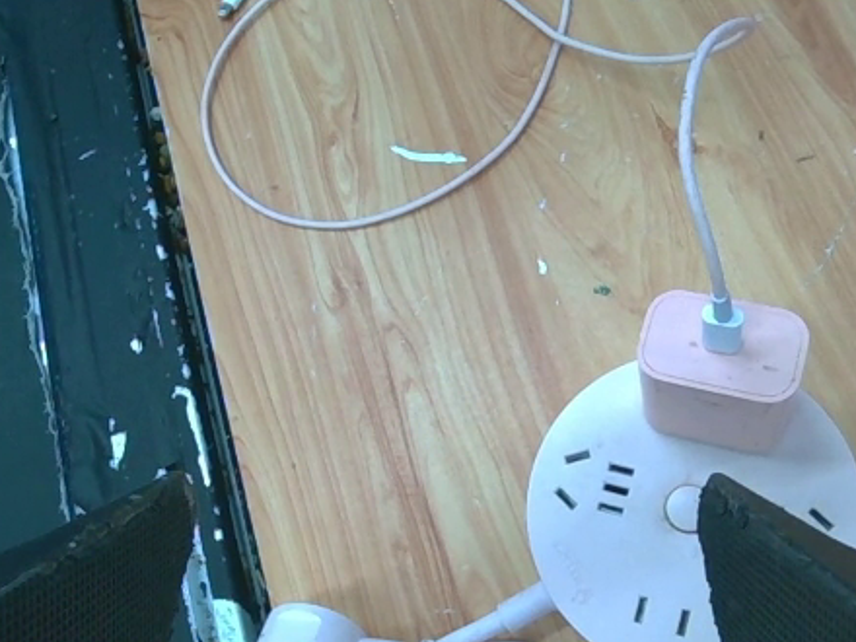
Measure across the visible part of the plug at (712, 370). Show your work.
True size ~ 4.2 cm
Endpoints: (636, 357), (799, 386)
Size in pixels = sqrt((799 - 636)**2 + (386 - 357)**2) = 166 px
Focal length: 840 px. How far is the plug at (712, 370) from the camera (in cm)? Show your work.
Distance = focal length * true size / size in pixels = 840 * 4.2 / 166 = 21.3 cm
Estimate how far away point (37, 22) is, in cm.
42.0
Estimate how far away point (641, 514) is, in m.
0.256
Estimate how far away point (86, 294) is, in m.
0.367
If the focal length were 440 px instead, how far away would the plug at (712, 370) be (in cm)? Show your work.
Distance = focal length * true size / size in pixels = 440 * 4.2 / 166 = 11.1 cm
